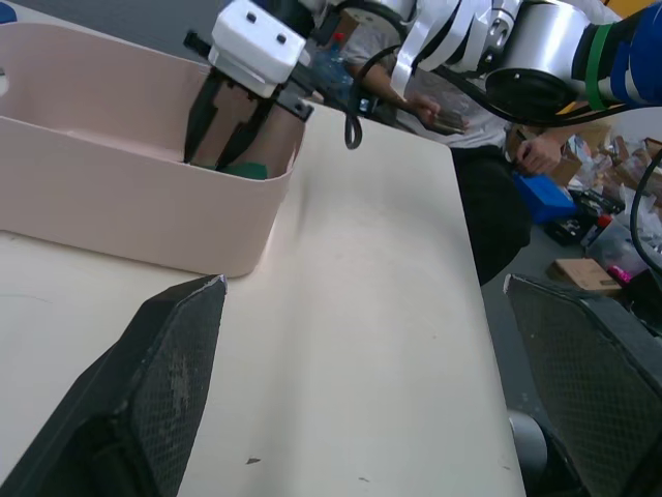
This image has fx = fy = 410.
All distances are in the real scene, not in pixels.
How long would a straight line from the point at (631, 30) to the point at (395, 267) be? Tell me briefly. Answer: Best guess: 24.2 centimeters.
Give the depth of the point at (295, 94) relative to the camera. Tell me briefly. Answer: 24.7 centimeters, roughly.
Estimate depth: the point at (202, 402). Tell me briefly. Answer: 8.2 centimeters.
Tell me the distance from the viewpoint to the point at (615, 361). Tell me briefly. Answer: Roughly 6.3 centimeters from the viewpoint.
